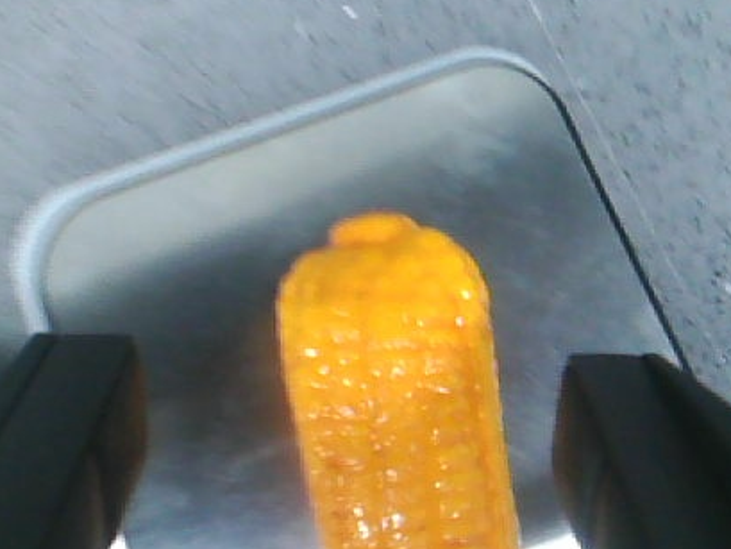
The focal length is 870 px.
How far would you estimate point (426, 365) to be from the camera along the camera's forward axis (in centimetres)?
15.9

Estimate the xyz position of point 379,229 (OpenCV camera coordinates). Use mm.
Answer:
(3, -9, 179)

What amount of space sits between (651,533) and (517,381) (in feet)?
0.400

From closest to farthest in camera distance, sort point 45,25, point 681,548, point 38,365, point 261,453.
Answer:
point 681,548 < point 38,365 < point 261,453 < point 45,25

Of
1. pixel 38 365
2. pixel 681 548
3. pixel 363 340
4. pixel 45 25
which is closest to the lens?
pixel 681 548

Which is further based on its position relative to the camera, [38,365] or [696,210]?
[696,210]

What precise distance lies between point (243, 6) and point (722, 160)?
149 millimetres

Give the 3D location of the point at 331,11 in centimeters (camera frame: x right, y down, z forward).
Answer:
(-1.0, -7.9, 25.9)

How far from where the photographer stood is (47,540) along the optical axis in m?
0.079

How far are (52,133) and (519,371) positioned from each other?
0.143 metres

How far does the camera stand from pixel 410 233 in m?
0.177

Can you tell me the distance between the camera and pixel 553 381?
205 mm

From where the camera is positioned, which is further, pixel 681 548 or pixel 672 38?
pixel 672 38

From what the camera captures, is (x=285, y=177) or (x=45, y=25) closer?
(x=285, y=177)

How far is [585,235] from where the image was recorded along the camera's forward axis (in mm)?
213

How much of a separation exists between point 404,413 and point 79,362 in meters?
0.068

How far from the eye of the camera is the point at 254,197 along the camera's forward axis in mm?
216

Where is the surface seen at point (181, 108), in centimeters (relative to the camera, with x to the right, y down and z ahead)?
(-5.3, -4.8, 25.0)

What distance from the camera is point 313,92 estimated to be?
0.836ft

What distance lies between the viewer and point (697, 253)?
0.253m

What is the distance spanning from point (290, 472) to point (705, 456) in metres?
0.127

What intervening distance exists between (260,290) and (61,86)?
0.091 meters

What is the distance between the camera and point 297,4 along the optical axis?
0.258 meters
